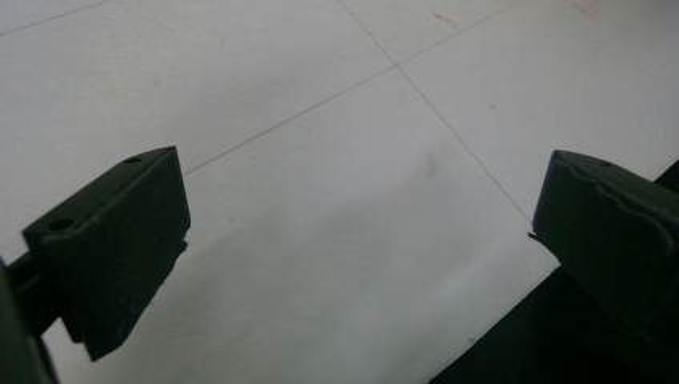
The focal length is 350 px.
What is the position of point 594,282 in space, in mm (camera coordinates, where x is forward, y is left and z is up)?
(70, -52, -18)

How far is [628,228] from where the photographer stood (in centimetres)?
6.1

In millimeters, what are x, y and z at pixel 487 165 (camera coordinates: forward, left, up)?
(147, -62, 11)

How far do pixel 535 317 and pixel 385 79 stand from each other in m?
0.113

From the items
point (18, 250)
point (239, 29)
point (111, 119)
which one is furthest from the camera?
point (239, 29)

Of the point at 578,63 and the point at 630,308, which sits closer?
the point at 630,308

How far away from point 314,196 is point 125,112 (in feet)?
0.264

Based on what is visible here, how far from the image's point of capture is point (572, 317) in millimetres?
126

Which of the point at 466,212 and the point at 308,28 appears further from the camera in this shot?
the point at 308,28

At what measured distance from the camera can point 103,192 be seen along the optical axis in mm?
62

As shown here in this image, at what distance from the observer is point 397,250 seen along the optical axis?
0.421ft

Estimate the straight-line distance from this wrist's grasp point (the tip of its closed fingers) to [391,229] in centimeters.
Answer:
3.3

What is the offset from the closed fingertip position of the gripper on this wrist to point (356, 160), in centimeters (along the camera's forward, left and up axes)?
(3.2, -0.2, 0.8)

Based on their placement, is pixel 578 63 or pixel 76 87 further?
pixel 578 63

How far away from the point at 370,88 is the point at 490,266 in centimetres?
8.8

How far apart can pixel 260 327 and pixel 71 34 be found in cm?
14.3

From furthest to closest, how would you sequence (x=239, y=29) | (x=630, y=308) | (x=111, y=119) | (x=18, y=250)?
(x=239, y=29) > (x=111, y=119) > (x=18, y=250) > (x=630, y=308)

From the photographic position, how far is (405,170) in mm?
141

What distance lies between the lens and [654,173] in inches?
6.14

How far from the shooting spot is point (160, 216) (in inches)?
2.83

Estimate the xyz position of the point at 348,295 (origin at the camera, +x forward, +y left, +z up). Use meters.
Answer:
(0.120, -0.003, -0.036)

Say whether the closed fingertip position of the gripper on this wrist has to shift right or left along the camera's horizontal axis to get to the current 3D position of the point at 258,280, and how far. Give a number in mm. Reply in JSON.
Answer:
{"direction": "left", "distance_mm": 32}

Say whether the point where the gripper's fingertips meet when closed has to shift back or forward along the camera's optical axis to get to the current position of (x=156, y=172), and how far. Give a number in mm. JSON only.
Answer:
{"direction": "back", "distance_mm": 38}

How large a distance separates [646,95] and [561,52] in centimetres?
4.6

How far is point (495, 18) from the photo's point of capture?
0.179 metres

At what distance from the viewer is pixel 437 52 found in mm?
166

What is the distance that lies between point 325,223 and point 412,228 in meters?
0.033
